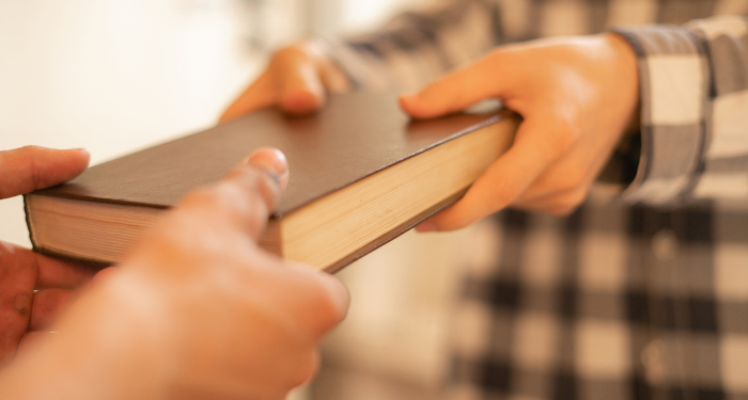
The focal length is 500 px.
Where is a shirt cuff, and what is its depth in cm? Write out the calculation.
Position in the image: (668, 111)
Edge pixels: (668, 201), (670, 26)
Span in pixels = √((670 − 668)² + (201 − 26)²) = 175 px
True span ≈ 8.7 cm
Distance from the camera = focal length × true span / span in pixels = 500 × 8.7 / 175 = 24.9 cm
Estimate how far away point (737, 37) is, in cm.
25.0
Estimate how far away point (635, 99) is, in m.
0.258
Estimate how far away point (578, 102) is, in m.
0.234
